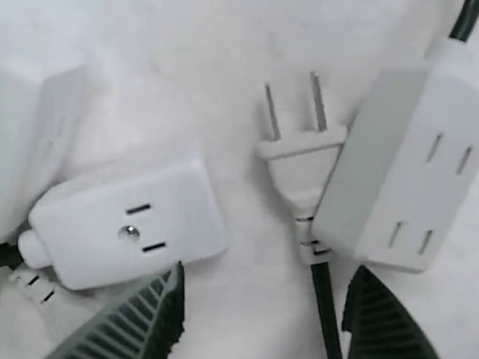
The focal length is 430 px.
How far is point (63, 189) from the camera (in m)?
0.118
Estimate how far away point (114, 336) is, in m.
0.094
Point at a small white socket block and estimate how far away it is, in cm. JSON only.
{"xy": [143, 214], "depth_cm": 11.5}
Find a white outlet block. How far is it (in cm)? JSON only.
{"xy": [423, 128], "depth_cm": 9.9}
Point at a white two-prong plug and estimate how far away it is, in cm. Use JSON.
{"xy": [300, 157], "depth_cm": 11.1}
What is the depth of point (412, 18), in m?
0.103
